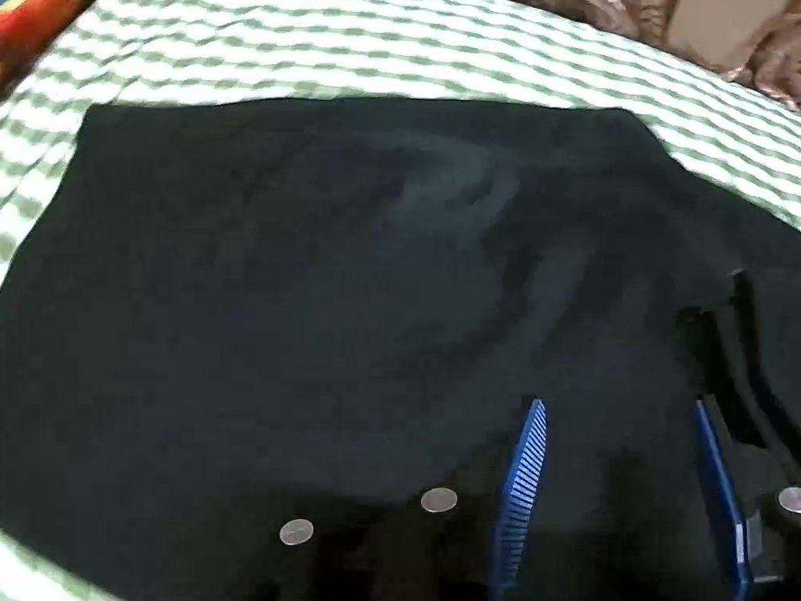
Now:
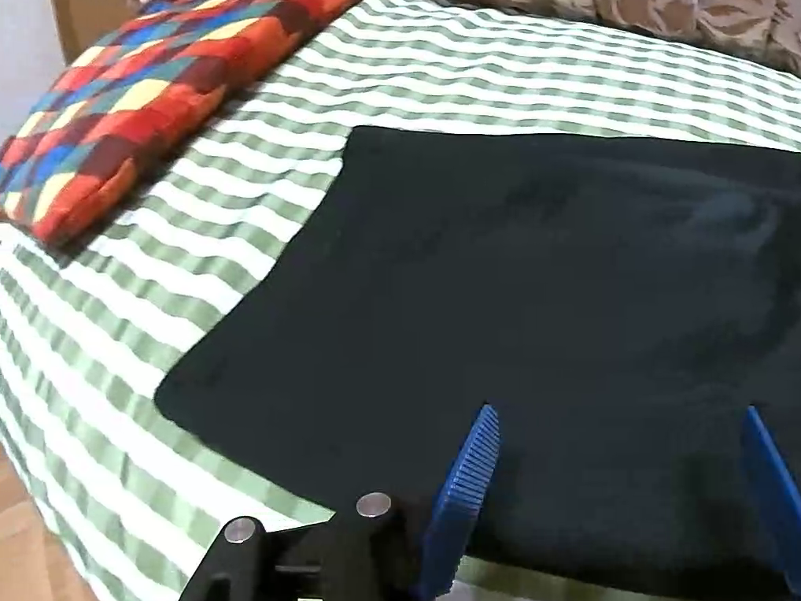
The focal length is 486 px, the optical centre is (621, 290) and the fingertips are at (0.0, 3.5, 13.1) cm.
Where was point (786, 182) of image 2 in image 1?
[539, 143]
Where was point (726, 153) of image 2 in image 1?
[472, 112]
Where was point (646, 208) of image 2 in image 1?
[359, 182]
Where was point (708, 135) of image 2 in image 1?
[464, 90]
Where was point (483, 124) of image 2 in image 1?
[221, 89]
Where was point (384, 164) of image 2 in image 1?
[106, 146]
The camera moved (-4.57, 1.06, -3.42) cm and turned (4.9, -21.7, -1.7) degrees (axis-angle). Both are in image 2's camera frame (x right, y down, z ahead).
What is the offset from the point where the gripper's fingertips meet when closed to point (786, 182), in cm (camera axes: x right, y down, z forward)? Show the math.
In image 1: (539, 143)
Lens distortion: too large to triangulate
Depth ≈ 25.3 cm
Right of the camera ≈ 9.1 cm
Down from the camera ≈ -6.0 cm
Offset = (right, down, depth) - fingertips = (9.1, -6.0, 25.3) - (0.0, 3.5, 13.1) = (9.1, -9.5, 12.2) cm
Between the fingers? no
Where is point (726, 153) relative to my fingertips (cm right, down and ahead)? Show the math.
In image 1: (472, 112)
Lens distortion: too large to triangulate
Depth ≈ 26.3 cm
Right of the camera ≈ 6.0 cm
Down from the camera ≈ -7.7 cm
Offset = (right, down, depth) - fingertips = (6.0, -7.7, 26.3) - (0.0, 3.5, 13.1) = (6.0, -11.2, 13.2) cm
Between the fingers? no
